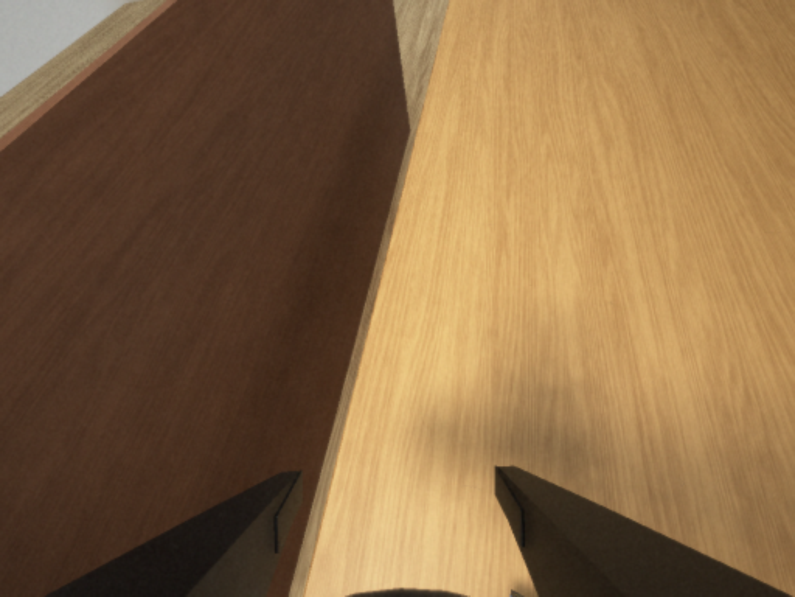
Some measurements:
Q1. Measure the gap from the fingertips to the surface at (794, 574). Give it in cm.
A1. That's about 25.5 centimetres.

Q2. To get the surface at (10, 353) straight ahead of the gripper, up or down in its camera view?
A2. Head up to aim at the surface at (10, 353).

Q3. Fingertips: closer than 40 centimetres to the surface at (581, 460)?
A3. yes

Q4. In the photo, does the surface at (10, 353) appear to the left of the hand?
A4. yes

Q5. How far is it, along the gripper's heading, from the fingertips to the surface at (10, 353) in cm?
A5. The surface at (10, 353) is 17.7 centimetres ahead.

